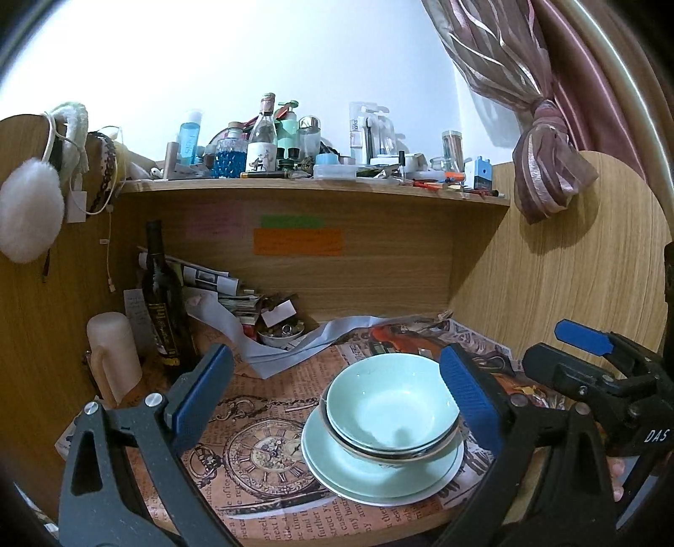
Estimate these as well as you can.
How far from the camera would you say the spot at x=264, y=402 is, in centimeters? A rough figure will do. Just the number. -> 36
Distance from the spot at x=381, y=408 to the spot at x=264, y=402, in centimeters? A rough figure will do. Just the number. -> 19
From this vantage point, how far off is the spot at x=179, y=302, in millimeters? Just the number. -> 371
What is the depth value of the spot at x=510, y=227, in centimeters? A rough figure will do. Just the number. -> 45
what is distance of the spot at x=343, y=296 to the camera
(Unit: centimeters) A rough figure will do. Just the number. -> 64
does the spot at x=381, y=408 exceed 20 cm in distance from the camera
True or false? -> true
